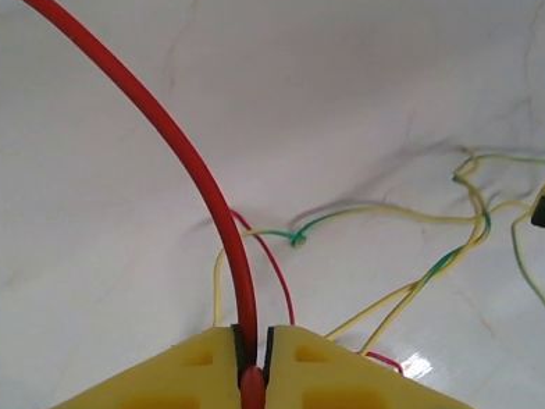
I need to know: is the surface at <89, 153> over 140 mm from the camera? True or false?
true
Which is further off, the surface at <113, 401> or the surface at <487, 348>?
Farther: the surface at <487, 348>
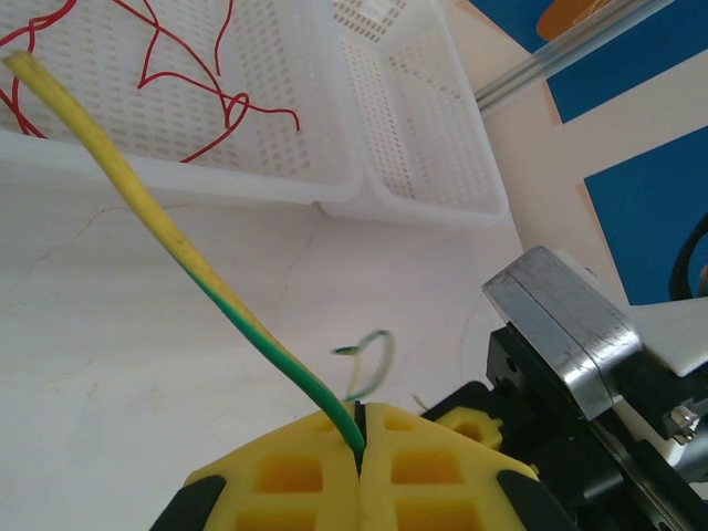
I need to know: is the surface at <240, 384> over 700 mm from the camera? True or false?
false
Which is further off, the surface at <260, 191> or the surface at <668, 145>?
Farther: the surface at <668, 145>
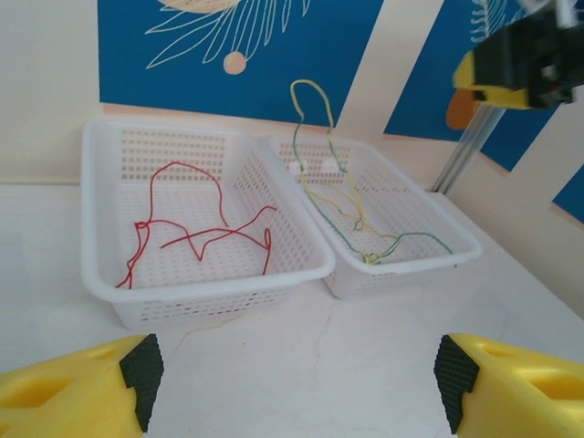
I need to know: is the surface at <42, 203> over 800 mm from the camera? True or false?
false
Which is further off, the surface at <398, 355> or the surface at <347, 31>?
Farther: the surface at <347, 31>
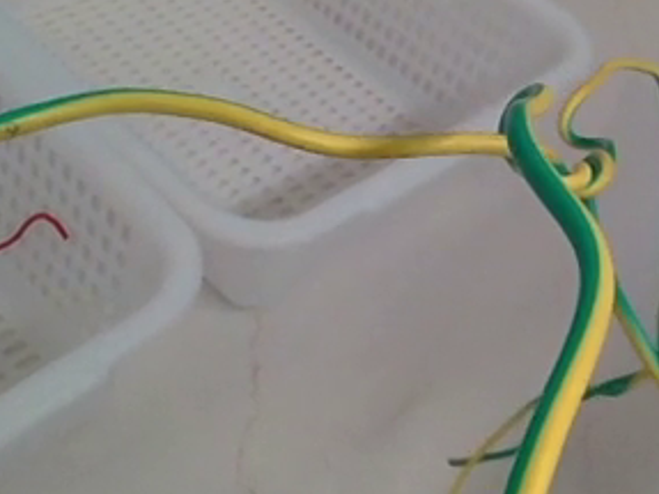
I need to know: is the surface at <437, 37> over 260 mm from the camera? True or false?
true
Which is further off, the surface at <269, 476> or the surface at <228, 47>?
Farther: the surface at <228, 47>
